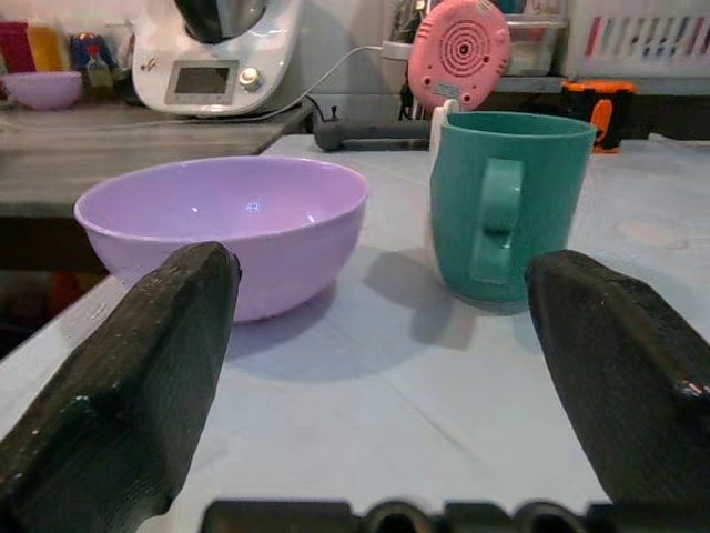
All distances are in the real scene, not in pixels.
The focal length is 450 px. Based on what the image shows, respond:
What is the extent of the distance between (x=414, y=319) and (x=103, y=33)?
3.580ft

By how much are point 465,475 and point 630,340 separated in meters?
0.108

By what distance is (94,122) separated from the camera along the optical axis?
795 millimetres

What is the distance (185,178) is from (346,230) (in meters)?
0.129

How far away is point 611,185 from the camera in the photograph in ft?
1.519

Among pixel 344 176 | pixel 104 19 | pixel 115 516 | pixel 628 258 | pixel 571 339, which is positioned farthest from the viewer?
pixel 104 19

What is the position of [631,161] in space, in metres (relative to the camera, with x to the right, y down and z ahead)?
(0.341, -0.121, 0.553)

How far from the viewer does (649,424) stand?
0.063 m

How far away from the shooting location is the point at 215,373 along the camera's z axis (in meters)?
0.088

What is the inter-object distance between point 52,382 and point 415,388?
0.507 ft

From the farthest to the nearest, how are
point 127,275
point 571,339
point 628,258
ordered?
point 628,258 > point 127,275 > point 571,339

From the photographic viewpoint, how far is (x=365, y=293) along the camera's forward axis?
10.40 inches

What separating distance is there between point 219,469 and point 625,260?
28.4cm

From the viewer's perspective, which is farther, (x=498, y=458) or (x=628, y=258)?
(x=628, y=258)

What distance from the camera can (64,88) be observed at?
0.897 metres

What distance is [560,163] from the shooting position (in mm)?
200

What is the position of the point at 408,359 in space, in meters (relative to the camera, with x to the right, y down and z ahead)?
(0.025, 0.046, 0.211)

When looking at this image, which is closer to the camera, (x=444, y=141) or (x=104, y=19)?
(x=444, y=141)

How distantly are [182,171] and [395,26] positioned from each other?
665 millimetres

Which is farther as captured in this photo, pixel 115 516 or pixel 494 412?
pixel 494 412

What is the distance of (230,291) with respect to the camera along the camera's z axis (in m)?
0.094

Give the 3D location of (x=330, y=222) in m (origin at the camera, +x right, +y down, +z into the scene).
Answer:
(-0.011, -0.016, 0.193)

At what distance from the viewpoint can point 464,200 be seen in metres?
0.215
